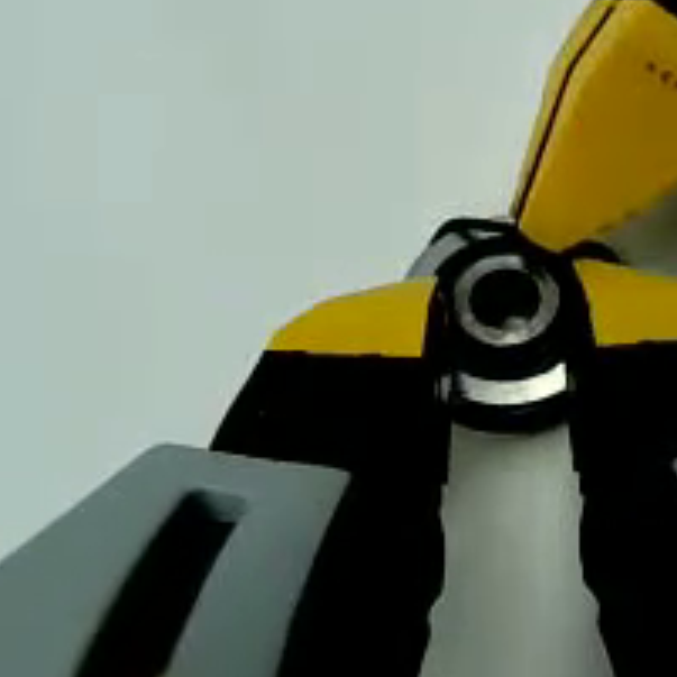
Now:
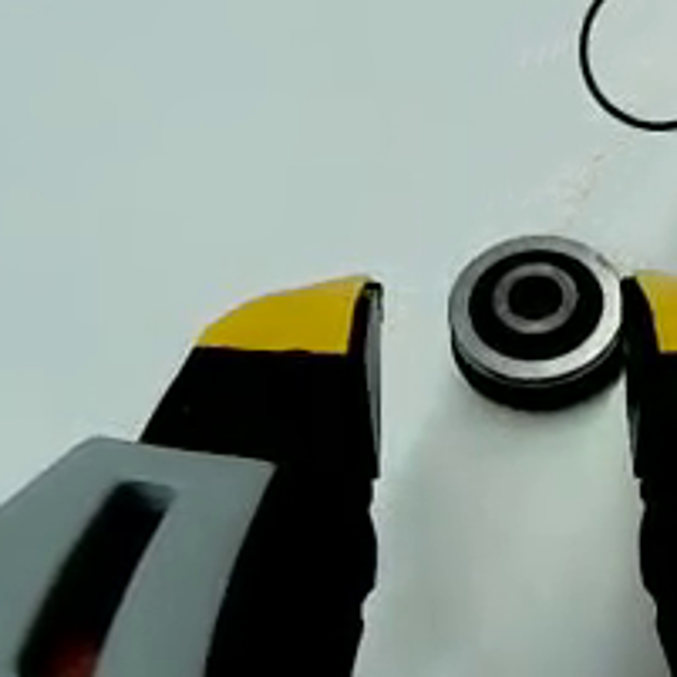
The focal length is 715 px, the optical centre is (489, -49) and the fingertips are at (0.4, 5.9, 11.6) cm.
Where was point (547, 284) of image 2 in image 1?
[517, 279]
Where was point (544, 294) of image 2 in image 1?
[514, 289]
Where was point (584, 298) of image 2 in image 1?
[564, 291]
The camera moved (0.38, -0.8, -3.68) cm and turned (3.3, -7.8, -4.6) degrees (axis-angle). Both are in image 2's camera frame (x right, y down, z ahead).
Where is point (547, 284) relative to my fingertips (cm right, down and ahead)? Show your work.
In image 1: (517, 279)
Lens distortion: large, but it mostly cancels out here
With the camera's turn undone = (517, 279) rotated by (-3.3, 7.8, 4.6) degrees = (588, 340)
Shift in y = 340 - 284 = 56 px
Pixels from centre = 340 - (-49) = 389 px
Depth = (focal length * move down - pixels from centre * move ahead) / shift = (715 * (-0.8) - 389 * (-3.68)) / 56 = (-572 - (-1431.52)) / 56 = 859.52 / 56 = 15.3 cm
Right of the camera ≈ 1.3 cm
Down from the camera ≈ 7.8 cm
From the fingertips = (right, down, depth) - fingertips = (1.3, 7.8, 15.3) - (0.4, 5.9, 11.6) = (0.9, 1.9, 3.7) cm
Is that point where the fingertips would close? no
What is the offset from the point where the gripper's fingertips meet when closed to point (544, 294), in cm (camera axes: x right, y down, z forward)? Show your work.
In image 1: (514, 289)
Lens distortion: large, but it mostly cancels out here
With the camera's turn undone = (514, 289) rotated by (-3.3, 7.8, 4.6) degrees = (584, 350)
Shift in y = 350 - 294 = 56 px
Pixels from centre = 350 - (-49) = 399 px
Depth = (focal length * move down - pixels from centre * move ahead) / shift = (715 * (-0.8) - 399 * (-3.68)) / 56 = (-572 - (-1468.32)) / 56 = 896.32 / 56 = 16.0 cm
Right of the camera ≈ 1.3 cm
Down from the camera ≈ 8.4 cm
From the fingertips = (right, down, depth) - fingertips = (1.3, 8.4, 16.0) - (0.4, 5.9, 11.6) = (0.9, 2.5, 4.4) cm
Is that point where the fingertips would close? no
